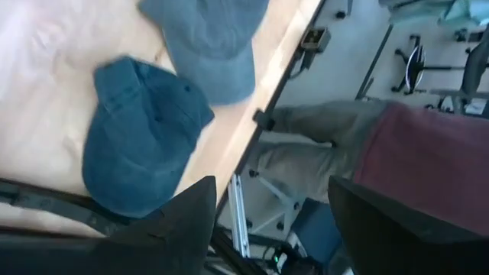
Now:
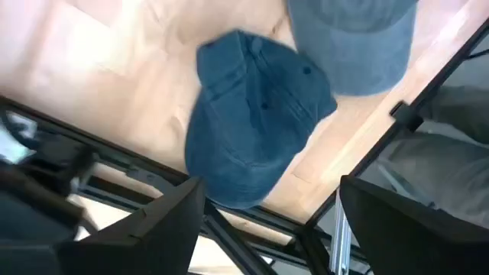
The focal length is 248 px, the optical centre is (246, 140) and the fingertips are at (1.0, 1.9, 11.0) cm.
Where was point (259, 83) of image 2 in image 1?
[150, 100]
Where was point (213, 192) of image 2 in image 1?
[118, 204]
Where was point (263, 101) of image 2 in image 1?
[155, 115]
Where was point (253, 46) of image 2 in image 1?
[142, 70]
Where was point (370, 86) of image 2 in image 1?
[235, 96]
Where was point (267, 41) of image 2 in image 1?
[151, 66]
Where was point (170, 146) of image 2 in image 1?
[65, 165]
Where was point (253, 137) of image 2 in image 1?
[153, 143]
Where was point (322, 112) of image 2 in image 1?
[204, 121]
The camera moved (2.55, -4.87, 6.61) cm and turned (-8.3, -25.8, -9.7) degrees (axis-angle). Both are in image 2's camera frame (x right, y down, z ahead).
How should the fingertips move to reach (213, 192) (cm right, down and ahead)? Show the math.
Same point in image 1: (118, 204)
Lens distortion: small
With the camera's turn undone = (118, 204) rotated by (8.3, 25.8, 9.7) degrees = (236, 151)
Parallax in y = 151 − 192 = -41 px
Pixels from centre = 151 − 140 = 11 px
Depth = (focal length × move down − pixels from centre × move ahead) ÷ parallax = (248 × (-4.87) − 11 × 6.61) ÷ (-41) = (-1207.76 − 72.71) ÷ (-41) = -1280.47 ÷ (-41) = 31.2 cm
Right of the camera = (x − centre x) × depth ÷ focal length = (213 − 246) × 31.2 ÷ 248 = -4.2 cm
Down from the camera = (y − centre y) × depth ÷ focal length = (192 − 140) × 31.2 ÷ 248 = 6.5 cm
From the fingertips = (right, down, depth) − fingertips = (-4.2, 6.5, 31.2) − (1.0, 1.9, 11.0) = (-5.2, 4.6, 20.2) cm
Would the fingertips close on that exact spot? no
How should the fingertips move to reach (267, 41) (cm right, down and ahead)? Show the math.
Same point in image 1: (151, 66)
Lens distortion: small
With the camera's turn undone = (151, 66) rotated by (8.3, 25.8, 9.7) degrees = (281, 24)
Parallax in y = 24 − 41 = -17 px
Pixels from centre = 24 − 140 = -116 px
Depth = (focal length × move down − pixels from centre × move ahead) ÷ parallax = (248 × (-4.87) − (-116) × 6.61) ÷ (-17) = (-1207.76 − (-766.76)) ÷ (-17) = -441 ÷ (-17) = 25.9 cm
Right of the camera = (x − centre x) × depth ÷ focal length = (267 − 246) × 25.9 ÷ 248 = 2.2 cm
Down from the camera = (y − centre y) × depth ÷ focal length = (41 − 140) × 25.9 ÷ 248 = -10.3 cm
From the fingertips = (right, down, depth) − fingertips = (2.2, -10.3, 25.9) − (1.0, 1.9, 11.0) = (1.2, -12.2, 14.9) cm
Would the fingertips close on that exact spot? no
